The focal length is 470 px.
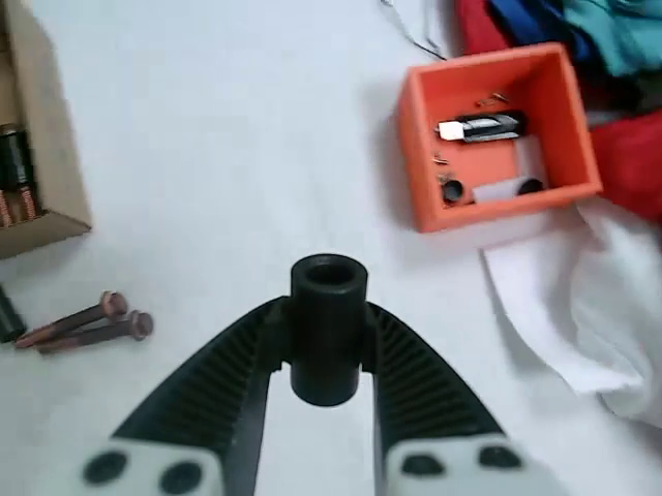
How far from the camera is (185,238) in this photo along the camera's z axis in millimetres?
318

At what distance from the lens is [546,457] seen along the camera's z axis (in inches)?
11.76

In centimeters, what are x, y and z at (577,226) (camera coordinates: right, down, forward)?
(16.2, -1.5, 32.0)

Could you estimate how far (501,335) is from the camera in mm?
310

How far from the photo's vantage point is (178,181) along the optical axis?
32.4cm

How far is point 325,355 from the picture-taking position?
0.13 m

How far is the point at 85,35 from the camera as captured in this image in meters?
0.34

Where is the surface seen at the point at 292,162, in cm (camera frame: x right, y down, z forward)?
(-3.4, -6.0, 32.6)

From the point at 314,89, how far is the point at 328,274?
233 millimetres

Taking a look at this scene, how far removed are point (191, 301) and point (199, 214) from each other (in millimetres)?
59

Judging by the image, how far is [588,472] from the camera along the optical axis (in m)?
0.30

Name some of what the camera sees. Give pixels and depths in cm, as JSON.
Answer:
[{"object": "bolts", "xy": [87, 318], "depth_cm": 29.7}, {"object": "orange bin", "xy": [497, 135], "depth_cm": 31.7}]

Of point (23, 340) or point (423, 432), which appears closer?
point (423, 432)

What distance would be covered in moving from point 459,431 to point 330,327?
0.05 m

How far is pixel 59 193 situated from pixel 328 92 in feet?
0.61

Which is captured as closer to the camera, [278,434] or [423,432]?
[423,432]

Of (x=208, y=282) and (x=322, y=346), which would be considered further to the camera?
(x=208, y=282)

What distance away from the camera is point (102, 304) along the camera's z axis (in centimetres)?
29.5
